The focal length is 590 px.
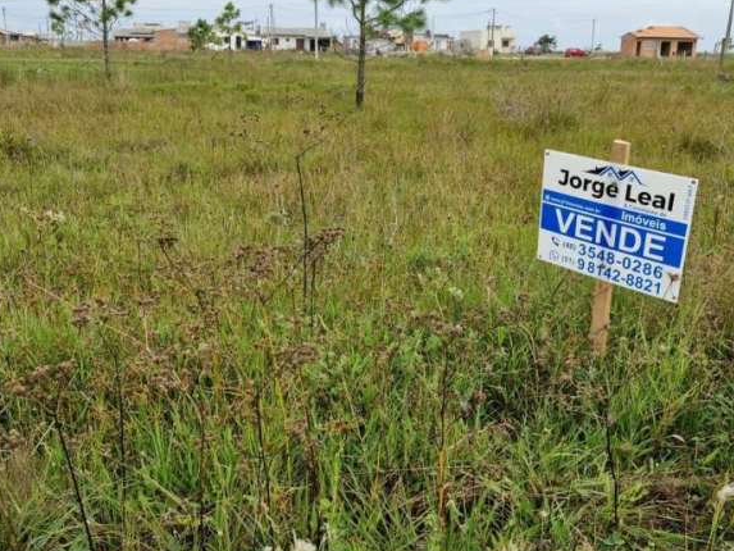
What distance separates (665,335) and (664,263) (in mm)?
475

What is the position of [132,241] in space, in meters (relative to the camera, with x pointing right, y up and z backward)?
(-1.43, 0.21, -3.63)

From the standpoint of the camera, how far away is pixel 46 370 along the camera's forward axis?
1.55 m

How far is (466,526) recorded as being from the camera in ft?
4.99

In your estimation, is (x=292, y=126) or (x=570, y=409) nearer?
(x=570, y=409)

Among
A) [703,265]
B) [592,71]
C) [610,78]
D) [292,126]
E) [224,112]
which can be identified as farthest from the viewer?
[592,71]

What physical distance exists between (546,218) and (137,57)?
32.6 metres

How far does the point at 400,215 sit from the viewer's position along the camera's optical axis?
4161 mm

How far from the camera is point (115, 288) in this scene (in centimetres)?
300

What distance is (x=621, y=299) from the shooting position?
2791mm

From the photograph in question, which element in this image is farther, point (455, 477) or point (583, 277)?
point (583, 277)

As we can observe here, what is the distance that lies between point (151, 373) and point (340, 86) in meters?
13.1

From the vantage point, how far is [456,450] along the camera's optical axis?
1.81m

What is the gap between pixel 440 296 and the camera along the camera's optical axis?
2.88 meters

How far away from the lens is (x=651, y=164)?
19.0 feet

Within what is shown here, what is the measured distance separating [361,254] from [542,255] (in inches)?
48.2

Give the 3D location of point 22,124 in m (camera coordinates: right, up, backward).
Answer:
(-4.28, 1.87, -7.36)

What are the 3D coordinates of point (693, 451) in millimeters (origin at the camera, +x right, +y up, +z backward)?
(1066, -575, -1941)

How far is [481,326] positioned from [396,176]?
118 inches

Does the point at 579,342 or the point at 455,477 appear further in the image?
the point at 579,342

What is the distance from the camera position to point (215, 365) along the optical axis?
2.07m

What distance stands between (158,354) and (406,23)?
1104cm

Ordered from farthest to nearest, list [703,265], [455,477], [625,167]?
[703,265], [625,167], [455,477]
